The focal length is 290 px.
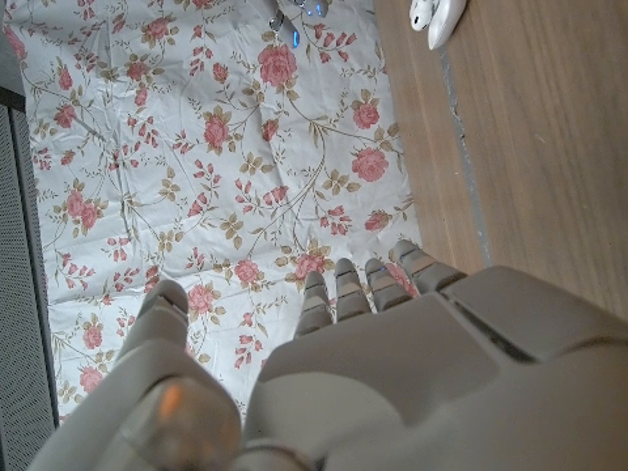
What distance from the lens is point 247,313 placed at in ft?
1.903

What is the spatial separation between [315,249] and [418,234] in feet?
0.616

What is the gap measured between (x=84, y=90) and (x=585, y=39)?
2.986ft

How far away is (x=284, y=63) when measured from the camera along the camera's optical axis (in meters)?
0.605

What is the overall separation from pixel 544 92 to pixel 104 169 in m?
0.806

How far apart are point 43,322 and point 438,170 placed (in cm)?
172.7

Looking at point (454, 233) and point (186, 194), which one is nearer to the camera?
point (454, 233)

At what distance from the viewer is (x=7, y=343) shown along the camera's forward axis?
115.2 centimetres

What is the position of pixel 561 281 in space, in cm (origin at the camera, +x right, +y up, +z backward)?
(14.0, -2.4, -16.5)

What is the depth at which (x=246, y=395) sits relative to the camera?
565mm

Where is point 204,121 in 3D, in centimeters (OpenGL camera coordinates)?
(-23.5, 22.5, -62.9)

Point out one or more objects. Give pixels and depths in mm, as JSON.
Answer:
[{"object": "case", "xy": [436, 20], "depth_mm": 225}]

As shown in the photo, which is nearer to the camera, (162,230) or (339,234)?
(339,234)

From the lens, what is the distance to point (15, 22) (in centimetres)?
75.5

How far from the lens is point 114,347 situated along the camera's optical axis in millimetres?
632

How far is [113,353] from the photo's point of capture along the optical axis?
63.0cm

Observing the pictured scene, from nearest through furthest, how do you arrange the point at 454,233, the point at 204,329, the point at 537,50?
the point at 537,50 → the point at 454,233 → the point at 204,329

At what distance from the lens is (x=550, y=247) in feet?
0.558
